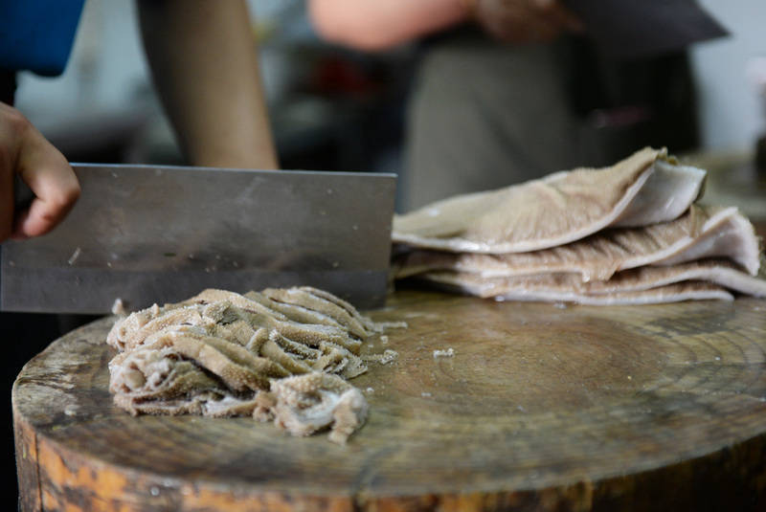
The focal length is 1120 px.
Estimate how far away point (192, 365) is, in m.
0.664
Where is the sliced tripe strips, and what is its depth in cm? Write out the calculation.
Location: (245, 358)
Edge pixels: (115, 356), (364, 362)
Span in the image = √((364 − 115)² + (362 − 356)²) = 249 px
Physical span ≈ 15.0 cm
Distance = focal length × physical span / span in the image = 1120 × 15.0 / 249 = 67.5 cm
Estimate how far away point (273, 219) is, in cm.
82.3
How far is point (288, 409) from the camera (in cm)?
63.8
